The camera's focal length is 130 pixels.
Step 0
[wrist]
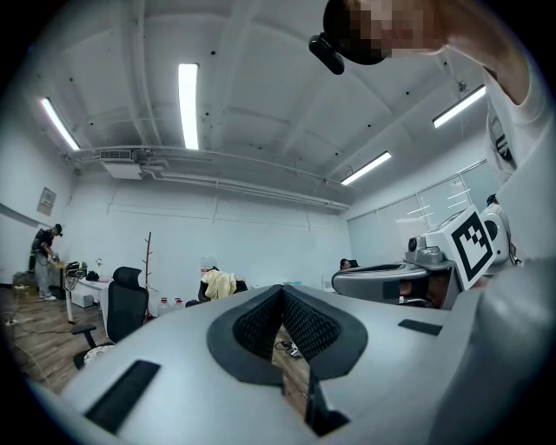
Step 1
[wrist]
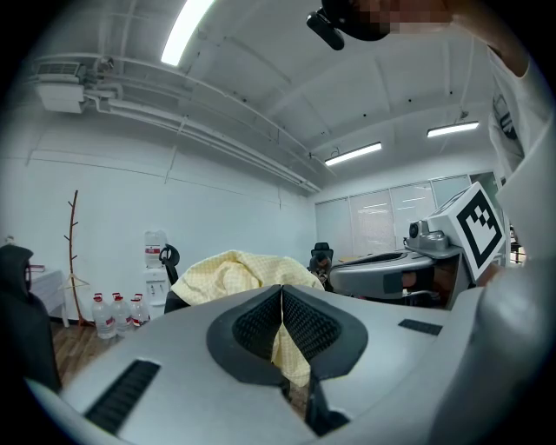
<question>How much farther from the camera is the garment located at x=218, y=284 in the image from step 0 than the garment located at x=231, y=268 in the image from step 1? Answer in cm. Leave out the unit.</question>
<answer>48</answer>
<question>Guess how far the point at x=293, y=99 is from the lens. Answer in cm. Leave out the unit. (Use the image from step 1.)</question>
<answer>193</answer>
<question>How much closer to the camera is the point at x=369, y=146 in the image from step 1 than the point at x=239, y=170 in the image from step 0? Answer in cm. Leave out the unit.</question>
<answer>115</answer>
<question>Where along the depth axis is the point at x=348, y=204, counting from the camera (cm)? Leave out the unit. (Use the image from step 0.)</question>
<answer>380</answer>
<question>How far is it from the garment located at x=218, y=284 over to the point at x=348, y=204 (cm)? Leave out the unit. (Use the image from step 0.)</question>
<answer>413</answer>
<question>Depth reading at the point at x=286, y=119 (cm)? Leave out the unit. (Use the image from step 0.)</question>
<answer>216</answer>
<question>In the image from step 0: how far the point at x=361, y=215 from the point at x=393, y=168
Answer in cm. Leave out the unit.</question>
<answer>150</answer>
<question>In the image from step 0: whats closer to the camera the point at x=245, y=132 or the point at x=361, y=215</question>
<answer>point at x=245, y=132</answer>
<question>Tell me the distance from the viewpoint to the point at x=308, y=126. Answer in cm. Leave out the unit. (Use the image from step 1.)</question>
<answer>258</answer>
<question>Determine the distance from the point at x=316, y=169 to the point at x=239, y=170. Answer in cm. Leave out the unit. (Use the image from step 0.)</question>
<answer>212</answer>
